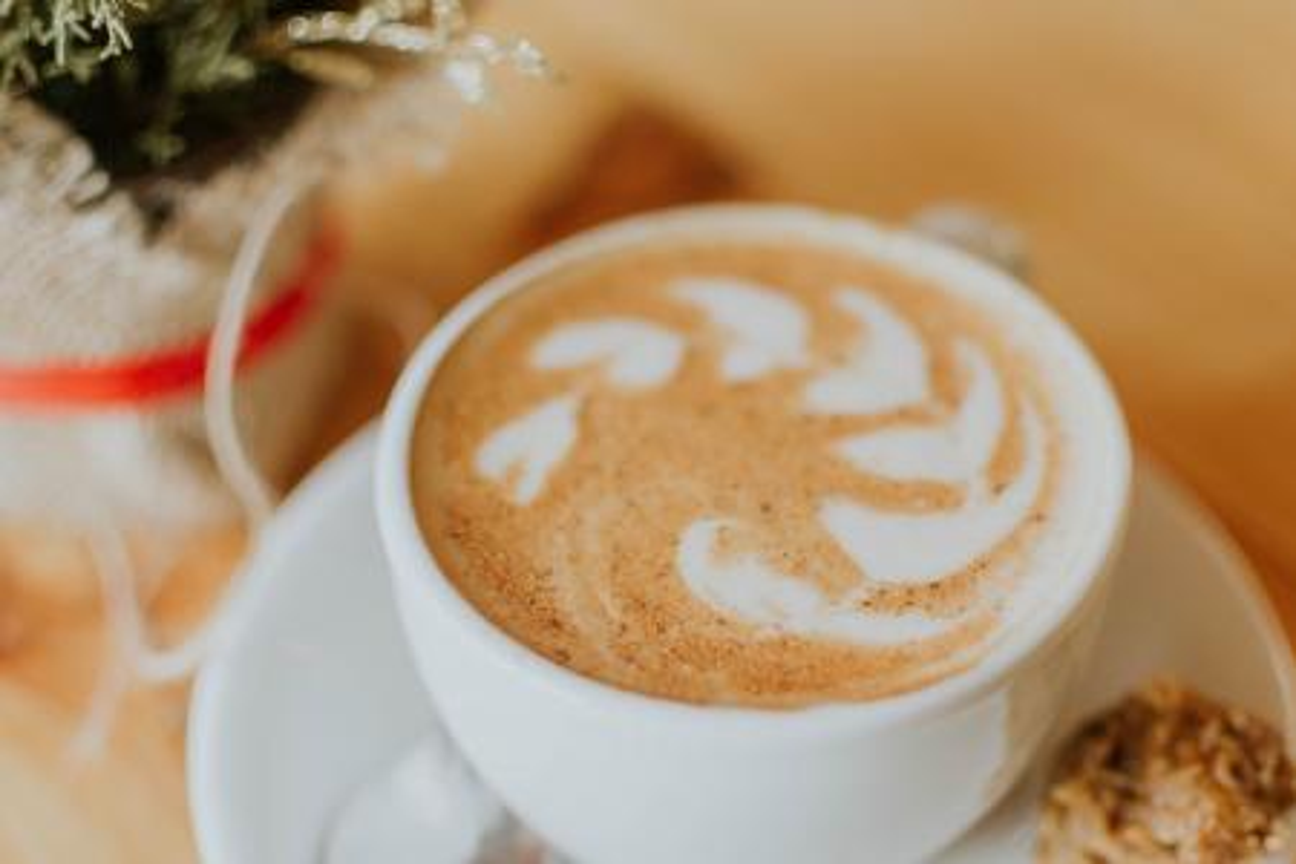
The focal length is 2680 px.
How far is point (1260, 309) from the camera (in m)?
0.45
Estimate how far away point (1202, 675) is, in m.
0.38
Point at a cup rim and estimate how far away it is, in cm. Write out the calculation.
Pixel: (709, 712)
Edges: (381, 459), (1124, 493)
Span in pixels = sqrt((1124 - 381)^2 + (493 - 459)^2) = 744 px
Physical span ≈ 9.5 cm
Depth = focal length * physical span / span in pixels = 2680 * 9.5 / 744 = 34.2 cm
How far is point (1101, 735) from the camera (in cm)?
36.7
